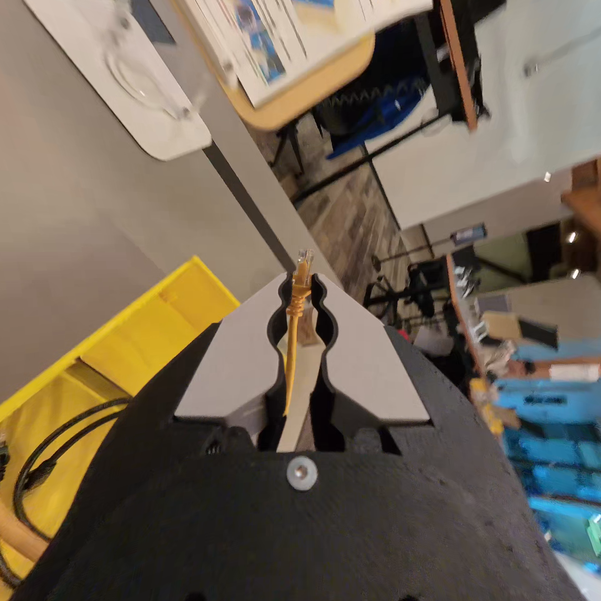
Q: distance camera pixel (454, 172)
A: 3.85 metres
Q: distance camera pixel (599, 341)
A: 4.83 metres
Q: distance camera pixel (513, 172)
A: 3.65 metres
